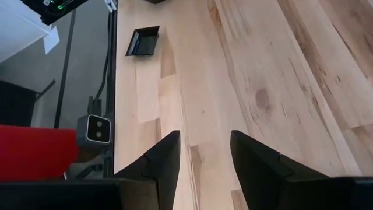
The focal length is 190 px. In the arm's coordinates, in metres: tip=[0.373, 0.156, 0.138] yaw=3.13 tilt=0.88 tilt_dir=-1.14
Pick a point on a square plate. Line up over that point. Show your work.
Square plate: at (143, 40)
Going straight down, the gripper lands at: (254, 162)
Error right in the picture ≈ -0.175 m
Error up in the picture ≈ 0.234 m
Picture right, in the arm's axes = (cos(yaw), sin(yaw)) = (cos(3.13), sin(3.13)) = (-1.000, 0.012)
Picture up, in the arm's axes = (-sin(yaw), cos(yaw)) = (-0.012, -1.000)
Move = error right × picture right + error up × picture up = -0.175 × (-1.000, 0.012) + 0.234 × (-0.012, -1.000) = (0.172, -0.236) m
New position = tip + move = (0.373, 0.156) + (0.172, -0.236) = (0.545, -0.080) m
Distance to move = √(0.172² + (-0.236)²) = 0.292 m
Lined up already (within 0.02 m)? 0.292 ≥ 0.02, so no
